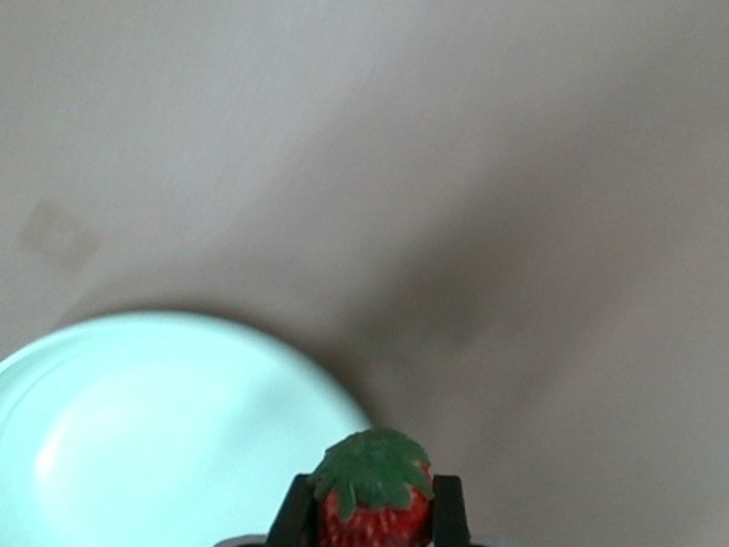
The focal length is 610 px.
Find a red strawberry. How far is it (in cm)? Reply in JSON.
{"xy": [373, 513], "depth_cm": 14.0}
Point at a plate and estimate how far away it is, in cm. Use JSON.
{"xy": [112, 447], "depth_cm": 27.6}
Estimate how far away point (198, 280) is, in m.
0.266
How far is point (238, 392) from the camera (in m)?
0.273
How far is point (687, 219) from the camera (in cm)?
27.8
